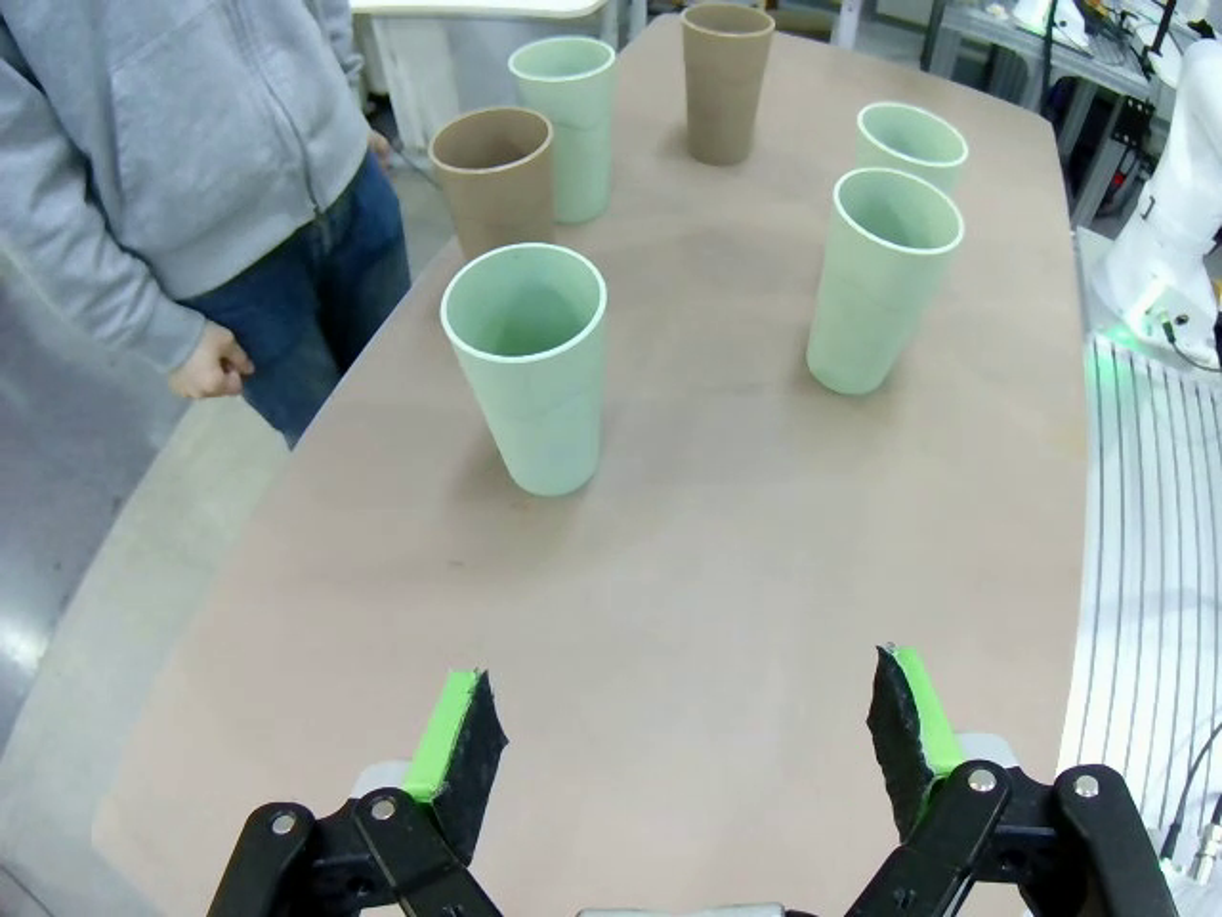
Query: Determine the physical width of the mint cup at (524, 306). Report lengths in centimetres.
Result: 7.7 centimetres
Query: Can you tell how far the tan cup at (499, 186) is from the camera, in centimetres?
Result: 43.7 centimetres
